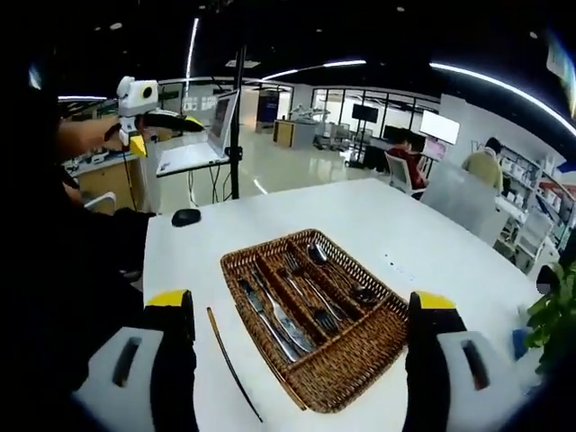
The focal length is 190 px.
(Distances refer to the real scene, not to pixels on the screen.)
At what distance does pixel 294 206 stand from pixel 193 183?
2.689 metres

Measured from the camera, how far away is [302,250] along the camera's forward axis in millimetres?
469

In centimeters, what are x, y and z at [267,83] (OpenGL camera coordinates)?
(-120.2, 476.6, -596.1)

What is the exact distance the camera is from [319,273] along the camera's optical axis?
1.209 ft

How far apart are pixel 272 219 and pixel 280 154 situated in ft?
14.565

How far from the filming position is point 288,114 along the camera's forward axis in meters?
5.951

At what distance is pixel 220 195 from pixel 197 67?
564.3cm

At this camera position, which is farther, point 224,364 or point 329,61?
point 329,61

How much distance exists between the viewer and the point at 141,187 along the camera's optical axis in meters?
1.572

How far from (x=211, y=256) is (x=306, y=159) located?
434.0 centimetres

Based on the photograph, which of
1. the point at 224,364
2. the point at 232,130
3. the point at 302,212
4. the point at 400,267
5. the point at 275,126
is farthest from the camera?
the point at 275,126

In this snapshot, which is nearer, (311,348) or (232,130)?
(311,348)

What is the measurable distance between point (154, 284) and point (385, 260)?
0.589 meters

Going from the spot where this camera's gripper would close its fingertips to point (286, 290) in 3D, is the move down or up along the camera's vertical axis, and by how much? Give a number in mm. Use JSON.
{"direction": "down", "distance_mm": 90}

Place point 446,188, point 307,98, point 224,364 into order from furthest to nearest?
point 307,98
point 446,188
point 224,364

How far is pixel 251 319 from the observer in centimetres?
25.2

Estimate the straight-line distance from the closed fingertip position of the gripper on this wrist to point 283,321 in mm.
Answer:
226

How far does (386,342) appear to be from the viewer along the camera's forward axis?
0.862 feet

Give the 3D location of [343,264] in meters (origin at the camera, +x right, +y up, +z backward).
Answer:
(0.104, -0.130, -0.429)

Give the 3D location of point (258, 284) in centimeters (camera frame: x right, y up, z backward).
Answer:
(-8.5, -15.8, -36.8)

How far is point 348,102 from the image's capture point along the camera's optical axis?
5835mm

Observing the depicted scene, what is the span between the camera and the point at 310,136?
17.647 ft

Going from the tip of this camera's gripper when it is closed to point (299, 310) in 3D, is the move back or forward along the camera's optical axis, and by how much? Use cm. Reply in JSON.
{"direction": "forward", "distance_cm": 16.4}

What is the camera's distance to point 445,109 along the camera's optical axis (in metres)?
3.530

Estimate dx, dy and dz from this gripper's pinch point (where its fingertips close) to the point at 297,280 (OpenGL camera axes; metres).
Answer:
(-0.016, -0.099, -0.264)

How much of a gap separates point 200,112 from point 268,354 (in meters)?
7.746
